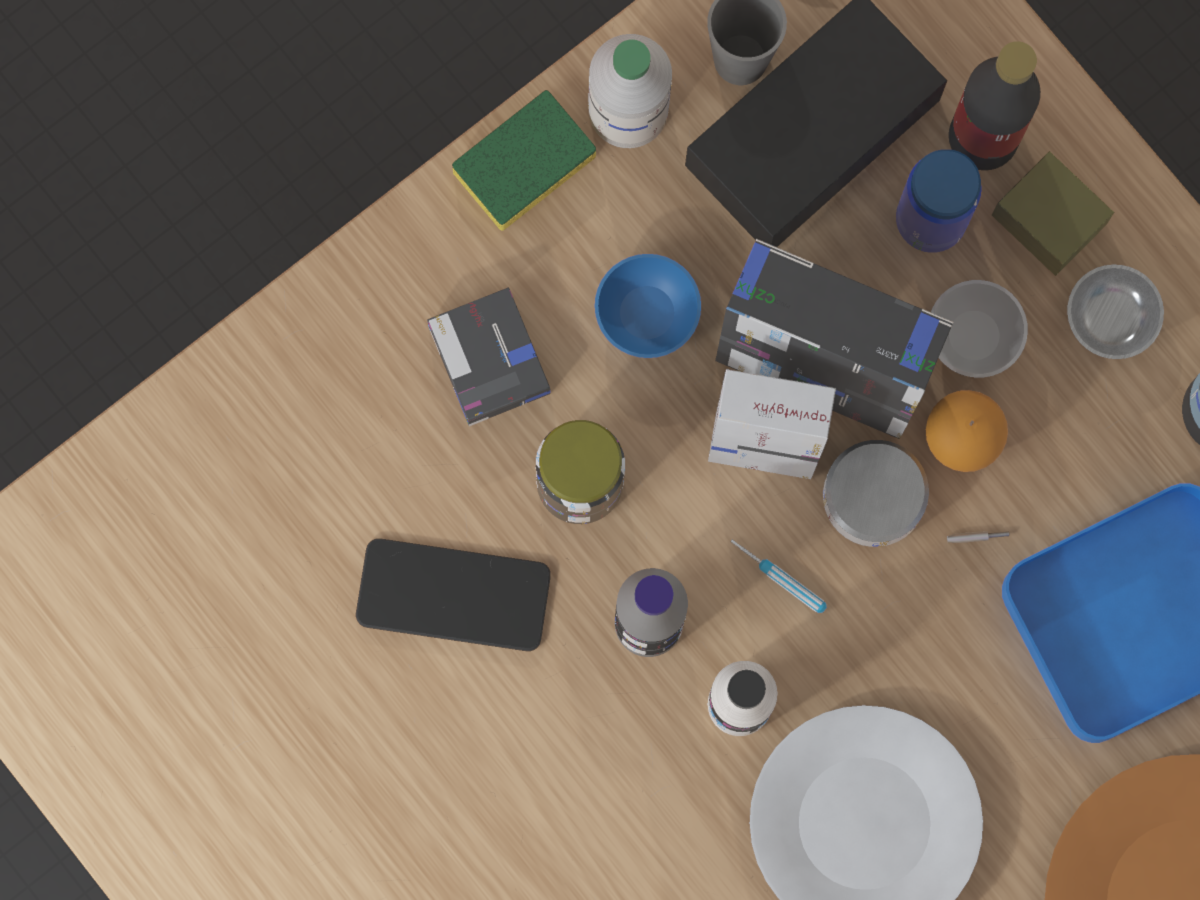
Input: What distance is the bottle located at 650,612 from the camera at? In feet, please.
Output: Roughly 9 ft.
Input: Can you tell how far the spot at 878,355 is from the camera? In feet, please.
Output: Looks like 9 ft.
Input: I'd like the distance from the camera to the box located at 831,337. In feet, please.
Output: About 9 ft from the camera.
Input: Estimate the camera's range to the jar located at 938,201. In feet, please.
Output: Estimated at 10 ft.
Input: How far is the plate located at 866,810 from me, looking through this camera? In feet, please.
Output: Depth: 10 ft.
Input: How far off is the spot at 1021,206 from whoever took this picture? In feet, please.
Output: I'd say 10 ft.
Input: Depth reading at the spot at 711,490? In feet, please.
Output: The spot at 711,490 sits about 10 ft away.
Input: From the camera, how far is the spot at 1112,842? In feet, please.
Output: The depth is 10 ft.
